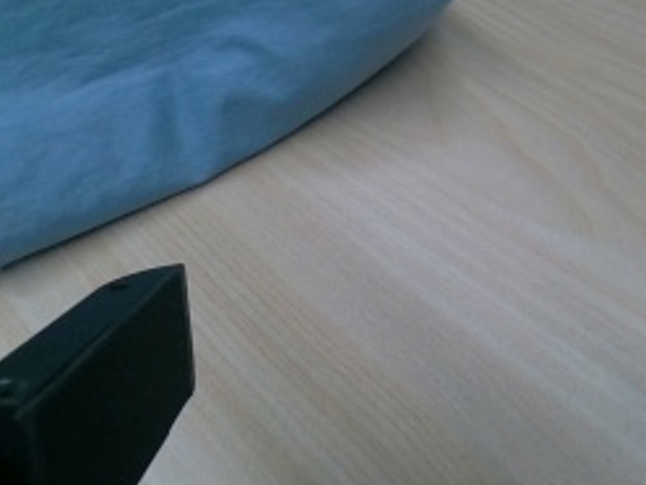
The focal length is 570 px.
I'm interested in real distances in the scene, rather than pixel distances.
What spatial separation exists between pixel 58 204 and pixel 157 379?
108mm

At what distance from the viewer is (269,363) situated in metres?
0.150

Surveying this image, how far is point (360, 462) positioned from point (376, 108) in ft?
0.383

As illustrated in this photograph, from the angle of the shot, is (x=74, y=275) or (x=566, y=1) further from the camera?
(x=566, y=1)

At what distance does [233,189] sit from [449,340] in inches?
3.24

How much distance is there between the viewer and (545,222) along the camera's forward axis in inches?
6.42

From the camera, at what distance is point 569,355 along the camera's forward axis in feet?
0.461

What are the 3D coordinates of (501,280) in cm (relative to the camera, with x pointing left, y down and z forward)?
(-5.0, 1.1, 15.5)

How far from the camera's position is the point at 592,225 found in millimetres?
161

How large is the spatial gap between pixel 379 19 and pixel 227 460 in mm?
129

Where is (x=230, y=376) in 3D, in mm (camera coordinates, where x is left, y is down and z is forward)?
(23, 34, 149)

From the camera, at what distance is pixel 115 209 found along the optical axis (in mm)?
174

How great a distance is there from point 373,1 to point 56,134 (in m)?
0.098

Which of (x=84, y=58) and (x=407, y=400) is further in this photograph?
(x=84, y=58)

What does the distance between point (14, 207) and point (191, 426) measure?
3.00 inches

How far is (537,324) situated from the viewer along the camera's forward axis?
5.75 inches

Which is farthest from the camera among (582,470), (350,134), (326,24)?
(350,134)

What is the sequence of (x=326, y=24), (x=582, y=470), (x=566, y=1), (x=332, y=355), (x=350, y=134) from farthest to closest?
(x=566, y=1)
(x=350, y=134)
(x=326, y=24)
(x=332, y=355)
(x=582, y=470)

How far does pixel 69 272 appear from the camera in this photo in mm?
172

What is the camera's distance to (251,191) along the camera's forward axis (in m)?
0.181

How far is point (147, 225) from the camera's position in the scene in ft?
0.584

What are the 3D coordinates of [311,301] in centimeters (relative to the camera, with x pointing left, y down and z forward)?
(0.3, 1.6, 15.8)

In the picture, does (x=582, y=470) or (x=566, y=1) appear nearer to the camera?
(x=582, y=470)
